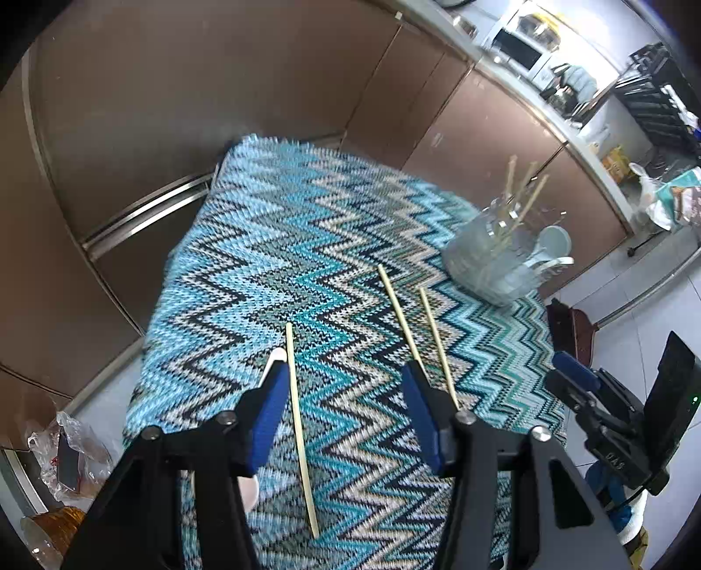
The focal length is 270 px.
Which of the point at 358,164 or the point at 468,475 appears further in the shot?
the point at 358,164

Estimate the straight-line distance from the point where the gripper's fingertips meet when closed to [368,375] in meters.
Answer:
0.12

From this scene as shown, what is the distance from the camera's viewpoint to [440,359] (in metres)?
0.28

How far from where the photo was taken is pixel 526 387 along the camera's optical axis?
319 millimetres

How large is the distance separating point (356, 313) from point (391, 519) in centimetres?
21.2

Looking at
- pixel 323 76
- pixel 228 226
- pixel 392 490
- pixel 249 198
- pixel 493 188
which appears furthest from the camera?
pixel 493 188

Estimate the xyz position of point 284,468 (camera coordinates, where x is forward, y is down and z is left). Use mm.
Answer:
(179, 139, 50)

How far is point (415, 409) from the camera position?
0.309 ft

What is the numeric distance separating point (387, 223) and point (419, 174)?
90.4cm

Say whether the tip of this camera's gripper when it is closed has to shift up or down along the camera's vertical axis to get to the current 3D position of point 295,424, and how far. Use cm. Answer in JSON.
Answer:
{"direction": "down", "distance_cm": 7.1}

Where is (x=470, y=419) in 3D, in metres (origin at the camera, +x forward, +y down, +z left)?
(0.073, 0.040, -0.040)

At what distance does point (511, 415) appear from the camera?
0.930ft

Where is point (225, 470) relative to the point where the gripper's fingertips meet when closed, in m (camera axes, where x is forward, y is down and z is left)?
(-0.077, 0.010, 0.031)

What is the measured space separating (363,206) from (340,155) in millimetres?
118

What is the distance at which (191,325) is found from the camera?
0.21 metres

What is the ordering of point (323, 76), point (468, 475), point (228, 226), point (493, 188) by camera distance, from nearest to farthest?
point (468, 475) < point (228, 226) < point (323, 76) < point (493, 188)

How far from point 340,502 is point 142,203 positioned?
0.42 metres

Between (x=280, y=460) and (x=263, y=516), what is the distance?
0.05 meters

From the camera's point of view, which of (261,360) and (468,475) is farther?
(261,360)

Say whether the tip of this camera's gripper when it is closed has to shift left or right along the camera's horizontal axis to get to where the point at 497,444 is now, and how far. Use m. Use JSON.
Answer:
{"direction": "right", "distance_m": 0.044}

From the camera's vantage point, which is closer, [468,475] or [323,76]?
[468,475]

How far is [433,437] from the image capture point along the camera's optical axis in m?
0.07

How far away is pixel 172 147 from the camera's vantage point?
0.25m

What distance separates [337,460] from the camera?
19.7 cm

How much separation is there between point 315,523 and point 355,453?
7.4 cm

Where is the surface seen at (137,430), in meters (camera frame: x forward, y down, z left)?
(0.146, 0.109, 0.169)

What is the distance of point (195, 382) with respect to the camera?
0.19 meters
